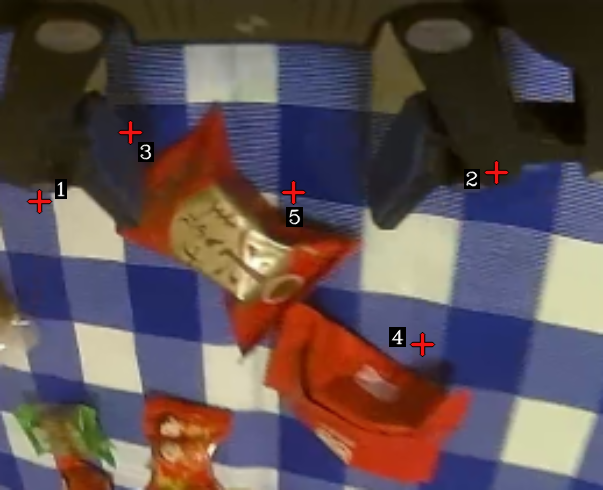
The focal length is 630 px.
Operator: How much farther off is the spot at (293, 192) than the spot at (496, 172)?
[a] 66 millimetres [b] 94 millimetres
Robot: [b] 94 millimetres
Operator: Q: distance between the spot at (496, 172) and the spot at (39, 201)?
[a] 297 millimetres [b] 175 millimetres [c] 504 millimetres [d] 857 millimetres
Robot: [b] 175 millimetres
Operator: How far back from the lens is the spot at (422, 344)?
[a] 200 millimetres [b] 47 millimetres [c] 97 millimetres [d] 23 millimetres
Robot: [a] 200 millimetres
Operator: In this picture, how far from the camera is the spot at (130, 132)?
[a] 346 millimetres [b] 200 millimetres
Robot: [b] 200 millimetres
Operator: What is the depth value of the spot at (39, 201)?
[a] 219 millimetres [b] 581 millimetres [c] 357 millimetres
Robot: [a] 219 millimetres
